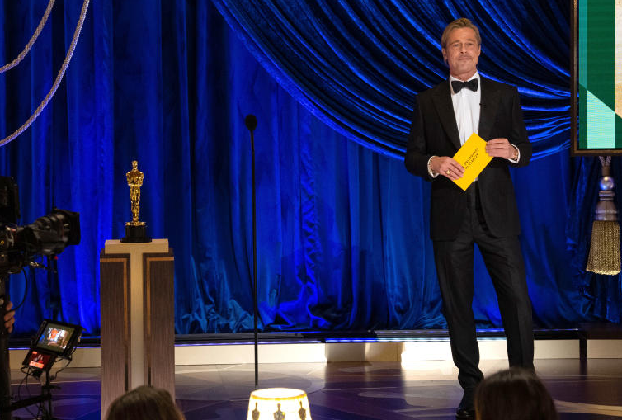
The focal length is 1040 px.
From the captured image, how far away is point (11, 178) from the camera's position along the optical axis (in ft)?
10.1

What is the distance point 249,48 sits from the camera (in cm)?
550

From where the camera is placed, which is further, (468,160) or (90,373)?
(90,373)

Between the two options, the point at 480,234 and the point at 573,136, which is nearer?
the point at 480,234

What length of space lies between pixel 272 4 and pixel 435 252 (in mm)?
1834

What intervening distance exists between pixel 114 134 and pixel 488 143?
2346 millimetres

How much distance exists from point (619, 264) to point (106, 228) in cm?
271

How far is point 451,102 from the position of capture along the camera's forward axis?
4.31 meters

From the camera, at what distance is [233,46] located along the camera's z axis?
5.77m

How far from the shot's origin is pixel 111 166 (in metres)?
5.58

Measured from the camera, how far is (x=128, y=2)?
5642 millimetres

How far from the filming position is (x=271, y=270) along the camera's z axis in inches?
227

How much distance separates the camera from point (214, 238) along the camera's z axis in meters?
5.72

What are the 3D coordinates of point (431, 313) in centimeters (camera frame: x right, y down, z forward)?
(66, 57, 581)

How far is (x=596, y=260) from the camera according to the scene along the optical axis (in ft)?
18.1

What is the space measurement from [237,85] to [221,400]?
193cm

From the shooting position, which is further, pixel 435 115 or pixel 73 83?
pixel 73 83

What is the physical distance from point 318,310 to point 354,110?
3.74 ft

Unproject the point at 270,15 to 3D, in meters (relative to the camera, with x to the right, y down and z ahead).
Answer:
(-0.21, -1.03, 5.45)

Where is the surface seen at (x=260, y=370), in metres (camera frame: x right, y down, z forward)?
(-0.26, 0.81, 5.26)

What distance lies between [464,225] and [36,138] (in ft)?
8.38
